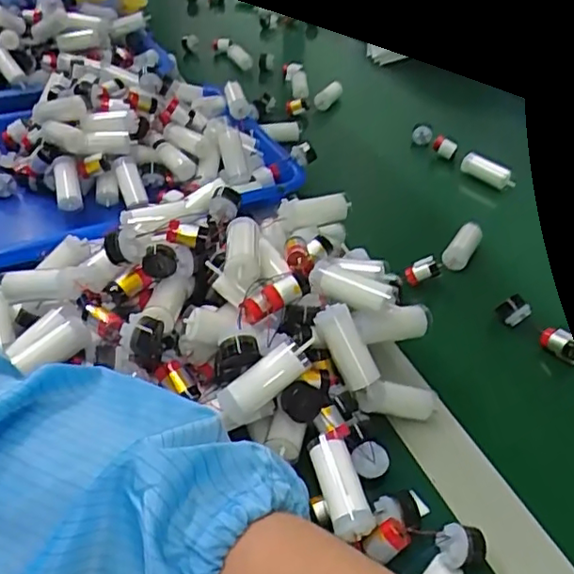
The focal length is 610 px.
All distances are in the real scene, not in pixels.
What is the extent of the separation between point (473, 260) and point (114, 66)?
509 mm

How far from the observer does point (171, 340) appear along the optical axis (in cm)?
37.6

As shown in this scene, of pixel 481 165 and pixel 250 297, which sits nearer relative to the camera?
pixel 250 297

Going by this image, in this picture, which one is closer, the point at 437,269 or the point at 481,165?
the point at 437,269

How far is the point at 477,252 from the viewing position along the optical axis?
56.3cm

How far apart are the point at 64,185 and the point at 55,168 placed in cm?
2.3

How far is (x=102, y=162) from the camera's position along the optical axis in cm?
55.5

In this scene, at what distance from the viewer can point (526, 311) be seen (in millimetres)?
470

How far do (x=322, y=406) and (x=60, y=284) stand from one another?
18.3 cm

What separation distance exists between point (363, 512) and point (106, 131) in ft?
1.37

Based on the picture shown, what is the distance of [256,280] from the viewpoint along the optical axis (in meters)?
0.36

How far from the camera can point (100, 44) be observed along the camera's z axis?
2.612 feet

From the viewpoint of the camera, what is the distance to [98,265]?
38.1 centimetres

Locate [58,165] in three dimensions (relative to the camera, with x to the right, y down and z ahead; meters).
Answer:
(-0.204, -0.109, 0.549)

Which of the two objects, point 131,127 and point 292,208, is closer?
point 292,208

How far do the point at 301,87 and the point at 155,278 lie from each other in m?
0.53

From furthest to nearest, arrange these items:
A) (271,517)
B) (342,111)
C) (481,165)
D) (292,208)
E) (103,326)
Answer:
1. (342,111)
2. (481,165)
3. (292,208)
4. (103,326)
5. (271,517)

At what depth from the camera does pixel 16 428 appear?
25.5cm

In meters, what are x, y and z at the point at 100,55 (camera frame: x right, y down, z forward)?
(-0.241, -0.298, 0.791)

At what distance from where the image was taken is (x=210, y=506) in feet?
0.70

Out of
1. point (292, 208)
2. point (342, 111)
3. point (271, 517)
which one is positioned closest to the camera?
point (271, 517)

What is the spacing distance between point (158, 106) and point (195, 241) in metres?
0.29

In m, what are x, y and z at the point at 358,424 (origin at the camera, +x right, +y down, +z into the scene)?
(0.043, 0.082, 0.367)
